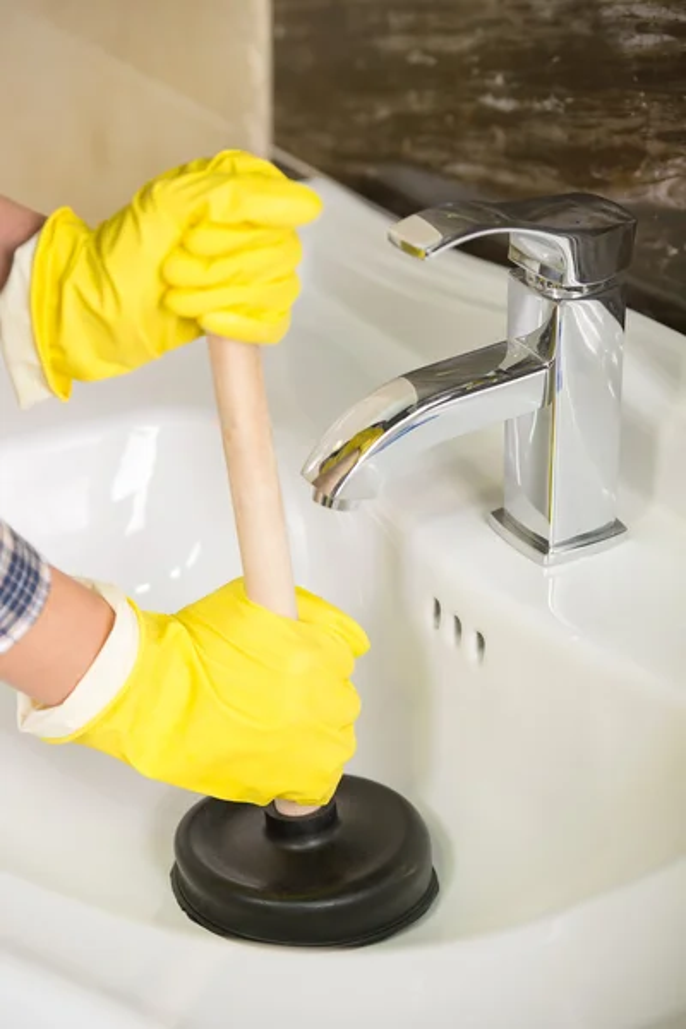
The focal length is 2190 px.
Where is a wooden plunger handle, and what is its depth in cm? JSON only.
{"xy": [252, 484], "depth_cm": 102.8}
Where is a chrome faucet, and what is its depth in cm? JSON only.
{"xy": [513, 376], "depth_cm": 111.3}
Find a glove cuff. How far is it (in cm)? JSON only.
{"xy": [93, 679], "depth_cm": 100.0}
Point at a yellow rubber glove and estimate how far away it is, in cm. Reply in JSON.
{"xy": [239, 700], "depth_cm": 104.0}
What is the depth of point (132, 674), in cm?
101.3
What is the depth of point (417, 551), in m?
1.203
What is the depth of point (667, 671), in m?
1.054
